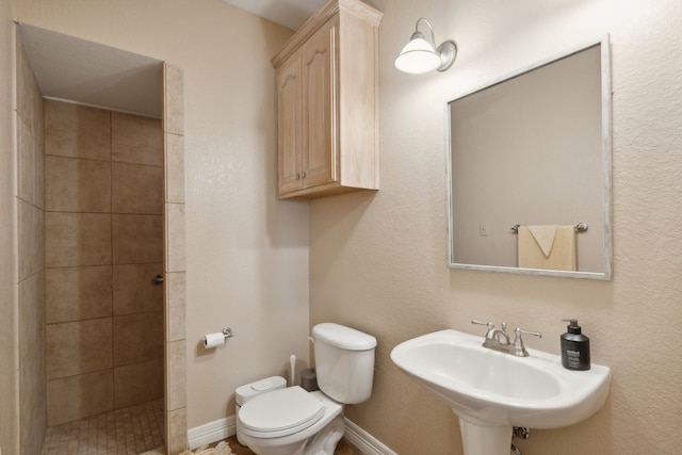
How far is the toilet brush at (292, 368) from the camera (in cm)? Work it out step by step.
Edge pixels: (292, 354), (292, 386)
Physical span across the view ≈ 21.0 cm
Span in pixels = 386 - 354 = 32 px
Focal length ≈ 340 px
Distance from the camera = focal length * physical span / span in pixels = 340 * 21.0 / 32 = 223.1 cm
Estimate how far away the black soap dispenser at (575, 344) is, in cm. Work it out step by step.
Edge pixels: (574, 318), (576, 370)
Physical span across the view ≈ 15.9 cm
Span in pixels = sqrt((576 - 574)^2 + (370 - 318)^2) = 52 px
Distance from the camera = focal length * physical span / span in pixels = 340 * 15.9 / 52 = 104.0 cm
